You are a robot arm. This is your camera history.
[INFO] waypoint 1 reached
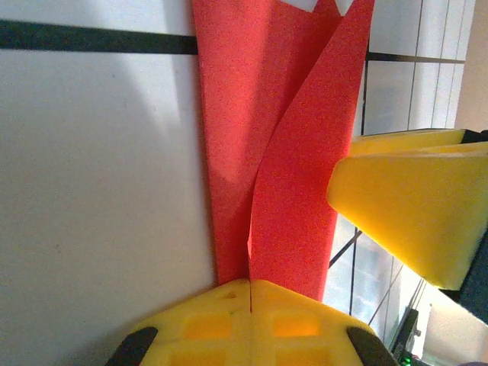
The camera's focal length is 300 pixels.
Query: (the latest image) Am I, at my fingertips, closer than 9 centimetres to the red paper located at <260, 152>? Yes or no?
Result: Yes
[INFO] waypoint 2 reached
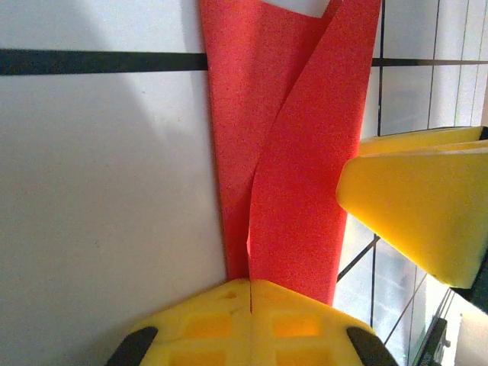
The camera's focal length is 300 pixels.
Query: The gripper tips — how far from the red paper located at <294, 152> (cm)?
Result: 4.7 centimetres
